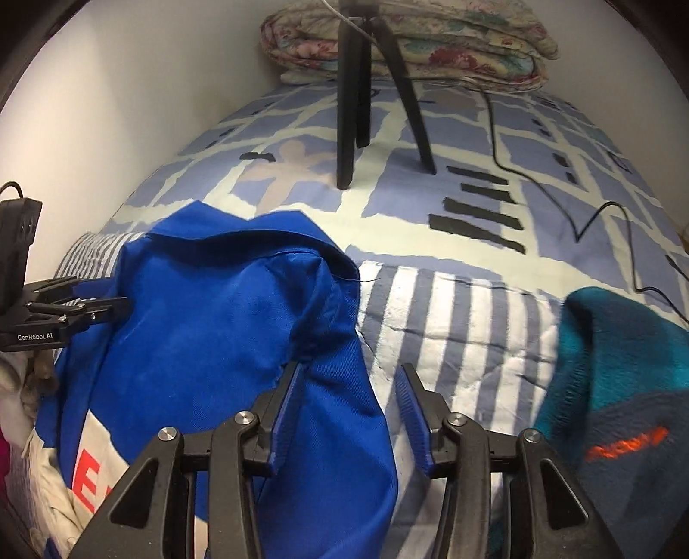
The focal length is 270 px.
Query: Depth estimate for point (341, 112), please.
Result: I'd estimate 0.193 m.
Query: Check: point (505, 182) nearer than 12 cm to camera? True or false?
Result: False
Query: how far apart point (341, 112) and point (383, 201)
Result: I'd say 0.093 m.
